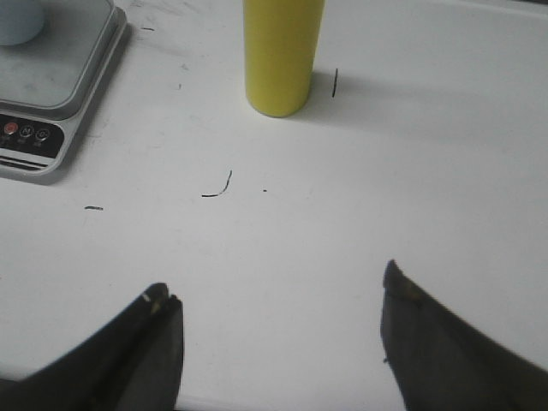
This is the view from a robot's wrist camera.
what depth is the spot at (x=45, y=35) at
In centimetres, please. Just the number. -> 39.8
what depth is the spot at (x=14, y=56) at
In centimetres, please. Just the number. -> 38.6
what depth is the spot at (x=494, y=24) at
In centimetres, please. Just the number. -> 48.0
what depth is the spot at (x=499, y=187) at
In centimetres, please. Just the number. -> 38.7
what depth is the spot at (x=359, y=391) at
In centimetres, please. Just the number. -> 30.7
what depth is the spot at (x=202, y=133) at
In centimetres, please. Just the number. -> 40.2
